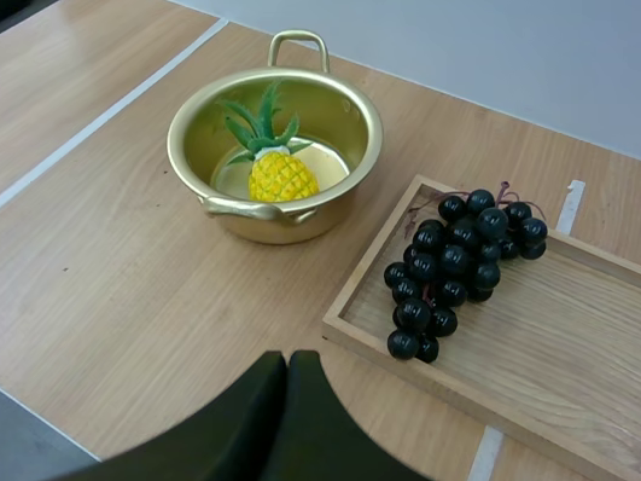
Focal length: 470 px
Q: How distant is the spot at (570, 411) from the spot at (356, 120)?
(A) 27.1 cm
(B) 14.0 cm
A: (A)
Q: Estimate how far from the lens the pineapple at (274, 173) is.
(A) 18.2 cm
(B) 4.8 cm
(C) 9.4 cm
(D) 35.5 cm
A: (D)
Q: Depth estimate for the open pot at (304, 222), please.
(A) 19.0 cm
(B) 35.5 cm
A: (B)
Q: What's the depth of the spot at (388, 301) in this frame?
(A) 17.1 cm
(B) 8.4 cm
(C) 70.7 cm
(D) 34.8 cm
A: (D)
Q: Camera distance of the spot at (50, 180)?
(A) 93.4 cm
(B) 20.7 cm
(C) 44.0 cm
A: (C)
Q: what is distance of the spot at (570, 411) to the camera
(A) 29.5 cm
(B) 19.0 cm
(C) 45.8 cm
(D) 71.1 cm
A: (A)
